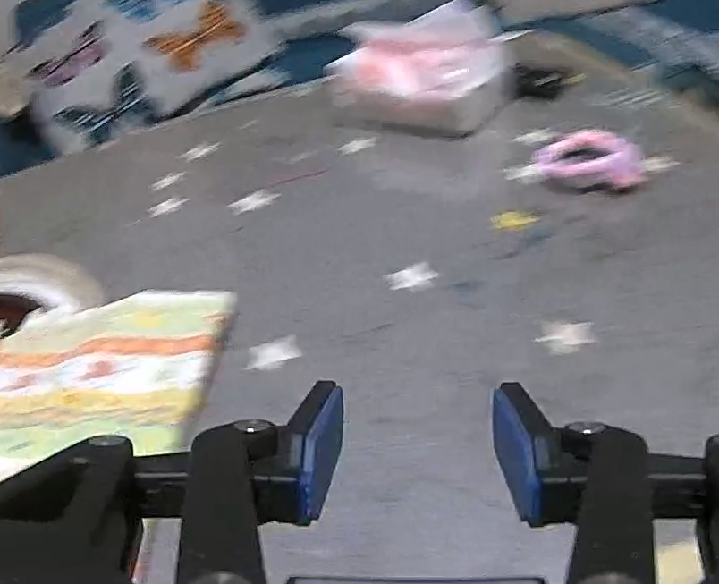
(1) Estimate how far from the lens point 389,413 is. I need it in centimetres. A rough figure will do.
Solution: 29 cm or so.
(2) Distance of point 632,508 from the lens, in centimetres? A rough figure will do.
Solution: I'd say 7 cm.
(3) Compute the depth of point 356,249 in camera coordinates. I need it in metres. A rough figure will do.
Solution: I'd estimate 0.39 m.
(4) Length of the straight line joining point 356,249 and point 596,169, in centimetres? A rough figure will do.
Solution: My estimate is 15 cm.
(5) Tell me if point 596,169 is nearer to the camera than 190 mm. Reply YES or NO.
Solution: NO.
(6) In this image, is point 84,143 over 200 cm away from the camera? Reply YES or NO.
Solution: NO.
